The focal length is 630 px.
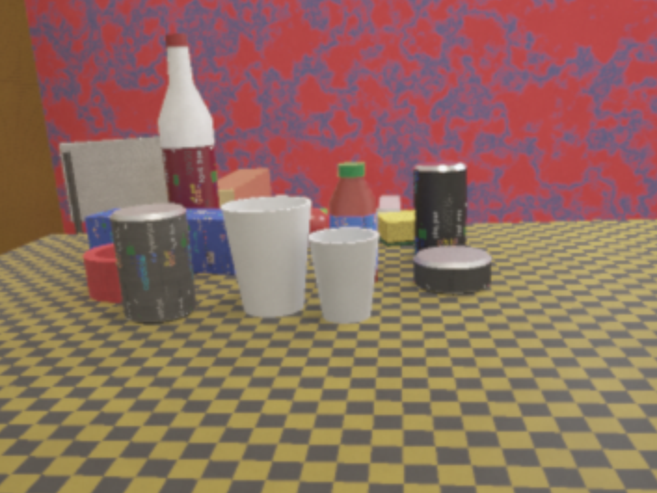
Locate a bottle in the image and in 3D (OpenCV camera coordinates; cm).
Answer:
[187, 134], at (-19.9, -15.6, 88.9)

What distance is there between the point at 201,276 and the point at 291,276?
0.209m

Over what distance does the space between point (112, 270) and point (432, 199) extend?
38.1 centimetres

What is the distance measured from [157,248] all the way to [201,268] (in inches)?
7.77

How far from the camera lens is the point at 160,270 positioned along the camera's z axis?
0.607 metres

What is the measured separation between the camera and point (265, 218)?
59.0cm

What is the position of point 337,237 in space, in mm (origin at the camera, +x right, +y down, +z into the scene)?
(9, -9, 633)

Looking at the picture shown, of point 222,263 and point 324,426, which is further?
point 222,263

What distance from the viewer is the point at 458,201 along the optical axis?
0.769m

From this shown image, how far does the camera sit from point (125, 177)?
2.420 metres

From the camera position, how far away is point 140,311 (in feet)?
2.016

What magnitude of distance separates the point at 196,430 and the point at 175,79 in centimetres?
61.2

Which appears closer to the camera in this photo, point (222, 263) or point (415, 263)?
point (415, 263)

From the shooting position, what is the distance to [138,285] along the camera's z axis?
60.8 centimetres

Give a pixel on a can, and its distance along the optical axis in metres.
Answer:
(153, 263), 0.603 metres

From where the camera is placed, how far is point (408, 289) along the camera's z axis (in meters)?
0.695

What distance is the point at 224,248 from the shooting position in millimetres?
780

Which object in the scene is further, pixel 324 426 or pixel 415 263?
pixel 415 263

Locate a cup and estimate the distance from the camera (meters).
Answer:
(345, 272), 0.580 meters

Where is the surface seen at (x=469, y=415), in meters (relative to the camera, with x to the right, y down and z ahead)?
(0.094, 0.114, 0.415)
